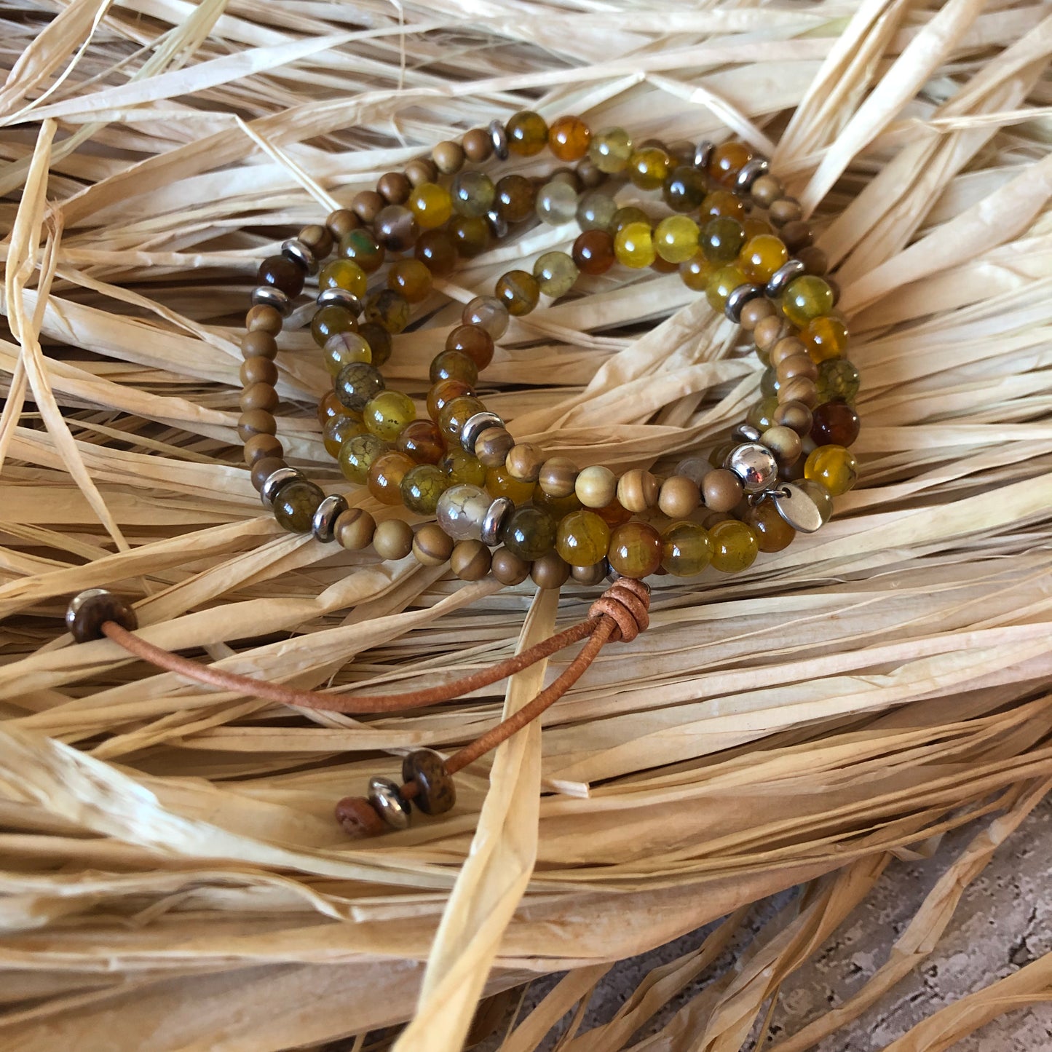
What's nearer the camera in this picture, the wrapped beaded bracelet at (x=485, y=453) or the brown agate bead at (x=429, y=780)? brown agate bead
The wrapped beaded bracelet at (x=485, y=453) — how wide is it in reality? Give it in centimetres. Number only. 7.0
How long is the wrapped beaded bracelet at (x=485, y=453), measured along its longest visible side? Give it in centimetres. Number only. 10.7
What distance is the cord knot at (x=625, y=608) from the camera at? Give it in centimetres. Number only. 16.6
